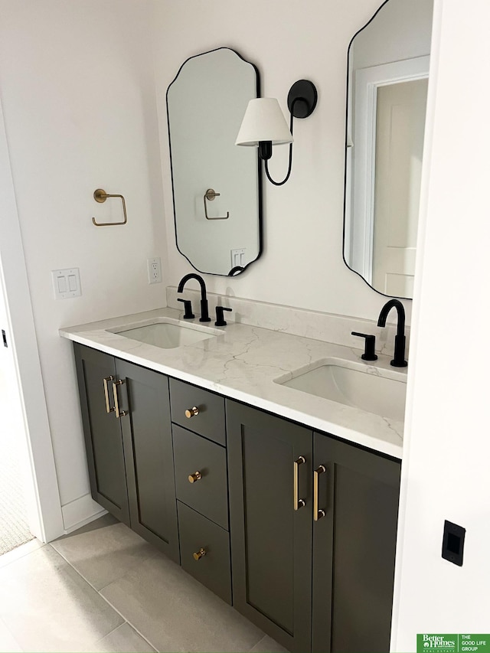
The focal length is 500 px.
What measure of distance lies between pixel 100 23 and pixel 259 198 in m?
1.00

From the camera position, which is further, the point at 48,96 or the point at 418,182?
the point at 48,96

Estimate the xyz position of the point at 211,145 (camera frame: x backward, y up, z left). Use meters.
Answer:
(-2.11, 0.77, 0.14)

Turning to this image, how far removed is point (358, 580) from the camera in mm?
1259

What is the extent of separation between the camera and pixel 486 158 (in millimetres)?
693

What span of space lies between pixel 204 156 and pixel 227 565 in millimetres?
1603

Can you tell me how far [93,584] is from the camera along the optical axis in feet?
6.40

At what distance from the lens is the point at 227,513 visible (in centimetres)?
159

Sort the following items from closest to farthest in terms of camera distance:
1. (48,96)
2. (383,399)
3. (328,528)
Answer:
(328,528)
(383,399)
(48,96)

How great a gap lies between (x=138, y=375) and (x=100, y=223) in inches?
30.7

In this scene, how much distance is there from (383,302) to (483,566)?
101cm

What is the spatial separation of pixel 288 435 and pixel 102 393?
3.30 ft

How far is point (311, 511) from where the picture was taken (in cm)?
132

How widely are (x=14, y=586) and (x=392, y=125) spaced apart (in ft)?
7.11

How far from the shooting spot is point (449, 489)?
2.76 feet

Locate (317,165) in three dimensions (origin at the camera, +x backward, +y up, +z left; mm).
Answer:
(-1780, 573, -258)

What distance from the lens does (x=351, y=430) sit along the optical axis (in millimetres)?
1148

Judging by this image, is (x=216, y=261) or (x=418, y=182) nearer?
(x=418, y=182)

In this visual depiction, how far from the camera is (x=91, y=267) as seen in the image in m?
2.21

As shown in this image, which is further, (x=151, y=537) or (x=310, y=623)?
(x=151, y=537)

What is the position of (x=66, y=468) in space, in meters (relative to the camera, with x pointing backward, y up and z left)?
(-2.24, -0.64, 0.80)

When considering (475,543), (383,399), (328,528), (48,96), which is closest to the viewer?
(475,543)

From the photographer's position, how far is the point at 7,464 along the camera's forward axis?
287 cm
